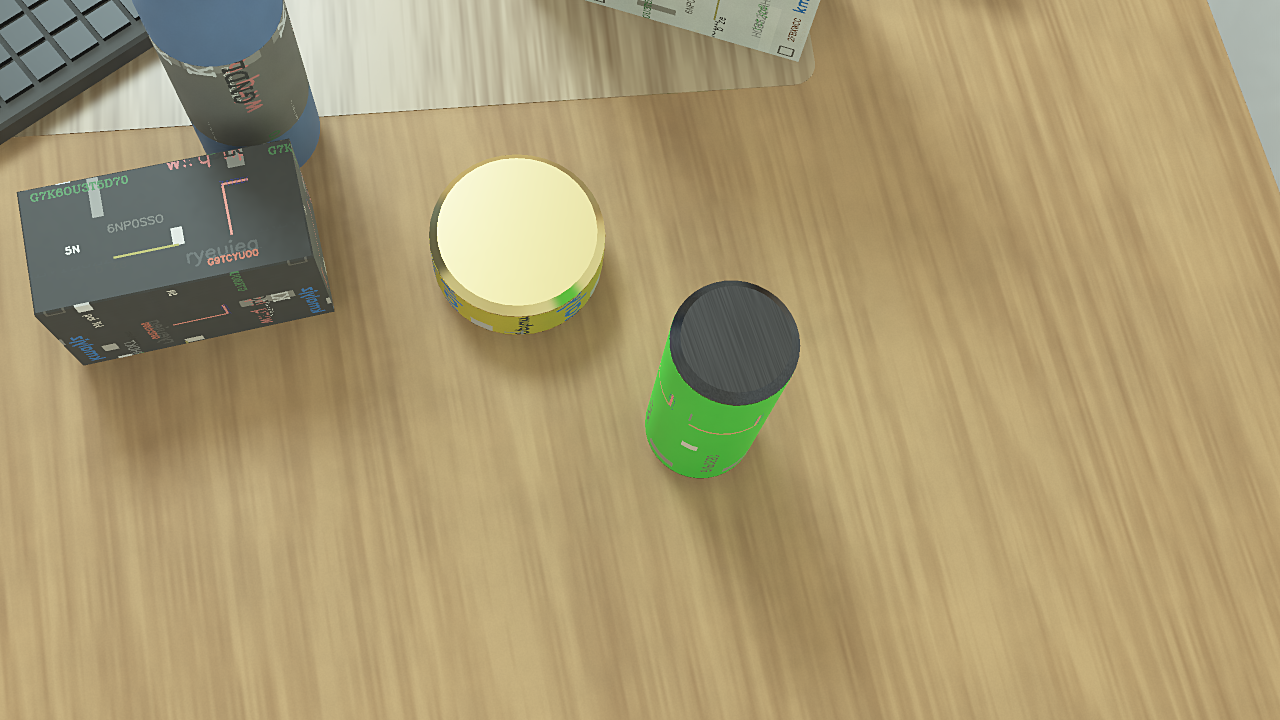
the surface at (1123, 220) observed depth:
73.9 centimetres.
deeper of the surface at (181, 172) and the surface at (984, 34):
The surface at (984, 34).
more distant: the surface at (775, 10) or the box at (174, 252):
The surface at (775, 10).
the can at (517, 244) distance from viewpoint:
67.1 centimetres.
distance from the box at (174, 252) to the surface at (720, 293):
24.5 centimetres.
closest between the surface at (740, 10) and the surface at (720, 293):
The surface at (720, 293).
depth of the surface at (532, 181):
68.2 centimetres.
